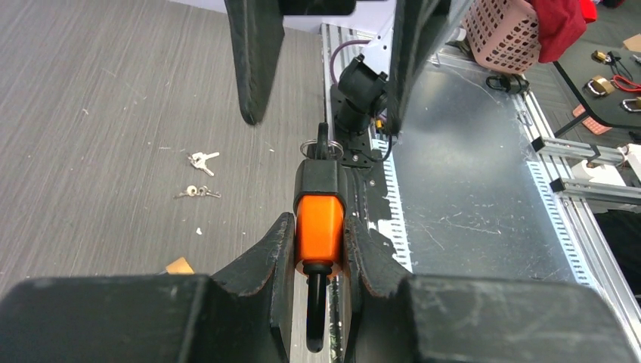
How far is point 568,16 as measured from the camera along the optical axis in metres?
0.696

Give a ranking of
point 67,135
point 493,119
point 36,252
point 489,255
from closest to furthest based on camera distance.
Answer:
point 36,252 → point 67,135 → point 489,255 → point 493,119

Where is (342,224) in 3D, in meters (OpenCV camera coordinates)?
(0.009, 0.016, 0.128)

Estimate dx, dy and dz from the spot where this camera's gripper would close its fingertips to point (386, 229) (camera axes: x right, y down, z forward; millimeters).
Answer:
(113, 59, 398)

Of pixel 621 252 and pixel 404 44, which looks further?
pixel 621 252

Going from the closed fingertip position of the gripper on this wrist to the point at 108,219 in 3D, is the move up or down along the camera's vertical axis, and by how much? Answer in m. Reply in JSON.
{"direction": "down", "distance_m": 0.032}

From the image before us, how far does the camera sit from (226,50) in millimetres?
664

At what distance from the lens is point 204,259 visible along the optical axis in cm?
44.9

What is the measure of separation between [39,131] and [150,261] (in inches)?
10.52

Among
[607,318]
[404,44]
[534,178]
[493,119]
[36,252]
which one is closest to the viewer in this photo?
[607,318]

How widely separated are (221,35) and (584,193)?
84.9cm

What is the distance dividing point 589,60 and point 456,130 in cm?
79.1

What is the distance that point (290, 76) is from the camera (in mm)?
674

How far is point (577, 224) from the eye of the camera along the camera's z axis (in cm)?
67.1

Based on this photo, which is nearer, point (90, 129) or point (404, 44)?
point (404, 44)

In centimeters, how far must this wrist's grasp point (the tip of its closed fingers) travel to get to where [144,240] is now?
38.0

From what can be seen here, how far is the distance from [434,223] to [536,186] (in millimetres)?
295

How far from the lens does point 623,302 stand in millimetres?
598

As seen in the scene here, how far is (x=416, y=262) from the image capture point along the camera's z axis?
530 millimetres

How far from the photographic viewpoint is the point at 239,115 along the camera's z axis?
1.930ft

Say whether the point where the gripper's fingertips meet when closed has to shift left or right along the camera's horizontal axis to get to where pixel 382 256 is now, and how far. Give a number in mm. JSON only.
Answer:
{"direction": "right", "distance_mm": 20}

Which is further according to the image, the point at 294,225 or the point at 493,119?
the point at 493,119

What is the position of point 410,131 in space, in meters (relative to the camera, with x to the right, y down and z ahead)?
(0.187, -0.107, 0.680)

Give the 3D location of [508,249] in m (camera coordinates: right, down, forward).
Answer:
(0.342, 0.121, 0.590)

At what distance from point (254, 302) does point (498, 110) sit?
35.25 inches

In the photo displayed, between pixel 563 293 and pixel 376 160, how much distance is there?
584 mm

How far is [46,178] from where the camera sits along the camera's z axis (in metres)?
0.448
